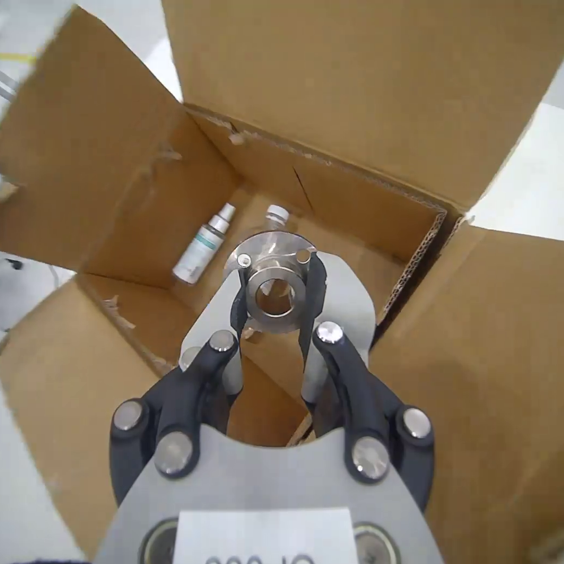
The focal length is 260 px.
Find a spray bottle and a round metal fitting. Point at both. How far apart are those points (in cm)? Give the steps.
Spray bottle: at (204, 243), depth ≈ 39.2 cm
Round metal fitting: at (272, 295), depth ≈ 13.5 cm
Offset in the image plane ≈ 12.3 cm
Depth offset = 39.2 − 13.5 = 25.7 cm
Distance = √(offset in the image plane² + depth offset²) = √(12.3² + 25.7²) = 28.5 cm
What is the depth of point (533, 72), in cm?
10.5
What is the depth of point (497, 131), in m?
0.129
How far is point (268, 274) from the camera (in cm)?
12.9
